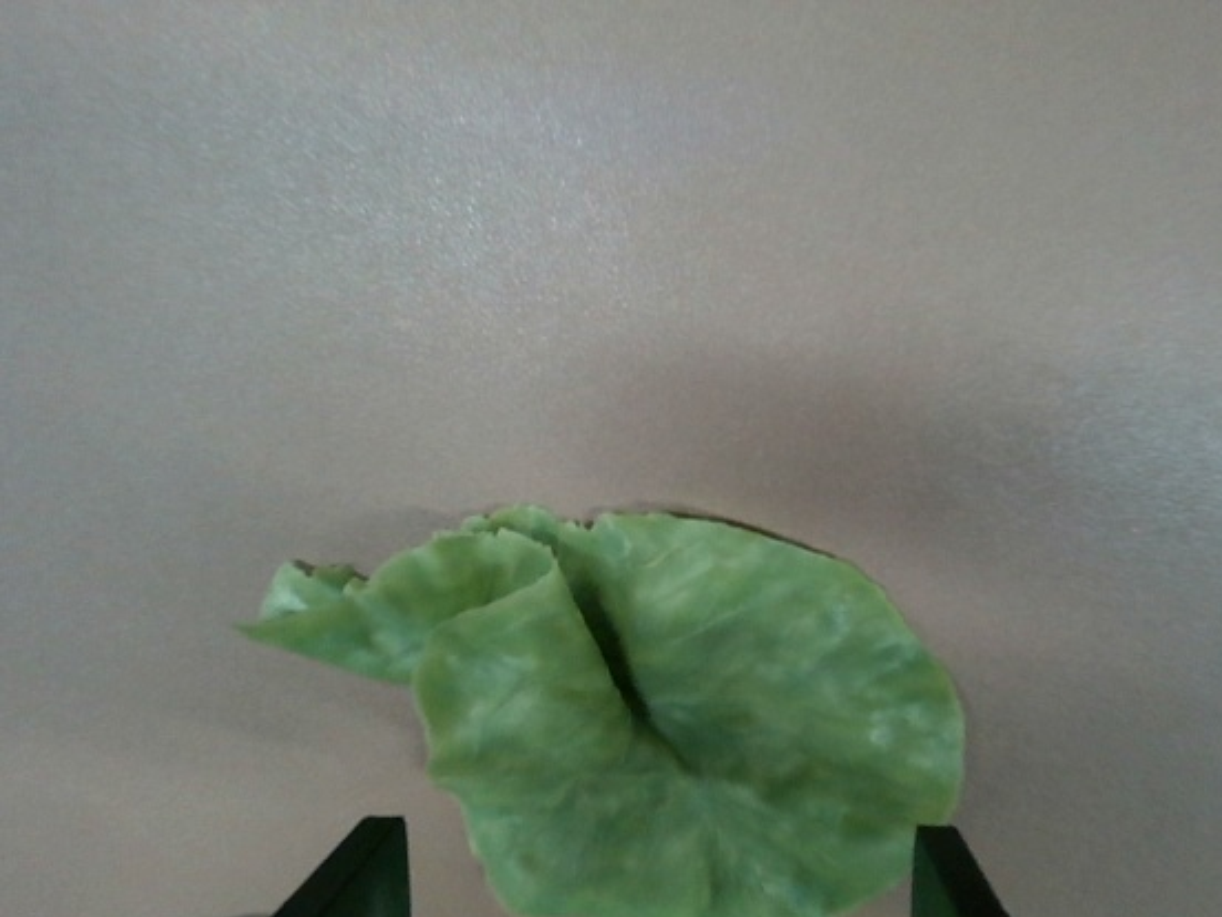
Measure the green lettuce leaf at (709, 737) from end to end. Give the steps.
Actual size: about 15.3 cm
Endpoints: (258, 639), (957, 791)
Apparent size = sqrt((957 - 258)^2 + (791 - 639)^2) = 715 px
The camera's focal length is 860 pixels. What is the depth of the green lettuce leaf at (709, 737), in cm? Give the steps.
Depth = focal length * actual size / apparent size = 860 * 15.3 / 715 = 18.4 cm
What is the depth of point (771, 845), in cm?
19.3
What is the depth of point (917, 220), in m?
0.162
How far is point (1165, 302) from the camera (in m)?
0.164
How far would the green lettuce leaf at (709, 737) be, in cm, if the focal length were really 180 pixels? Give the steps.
Depth = focal length * actual size / apparent size = 180 * 15.3 / 715 = 3.9 cm
